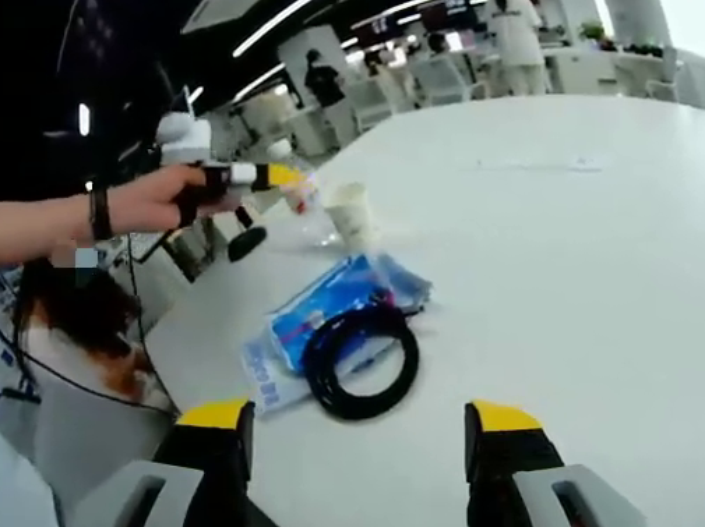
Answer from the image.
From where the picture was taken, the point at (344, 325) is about 11.1 inches away.
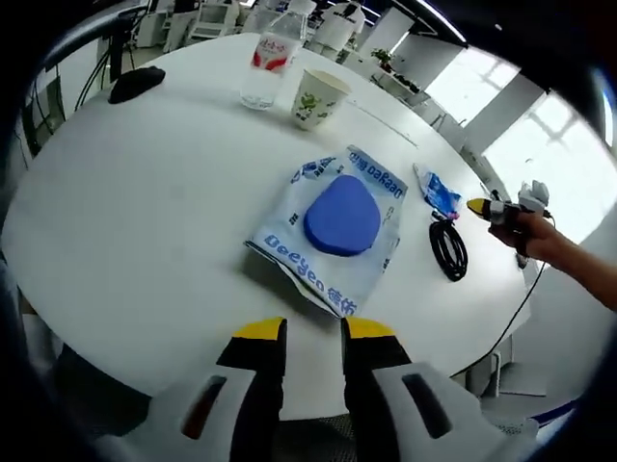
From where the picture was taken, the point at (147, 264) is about 4.2 inches away.
